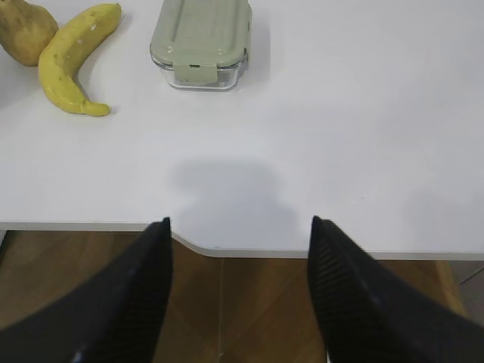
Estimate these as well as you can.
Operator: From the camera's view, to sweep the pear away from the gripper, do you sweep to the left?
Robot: yes
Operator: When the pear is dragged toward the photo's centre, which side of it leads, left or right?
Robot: right
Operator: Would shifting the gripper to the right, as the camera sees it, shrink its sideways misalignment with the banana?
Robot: no
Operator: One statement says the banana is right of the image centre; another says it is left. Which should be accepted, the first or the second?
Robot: the second
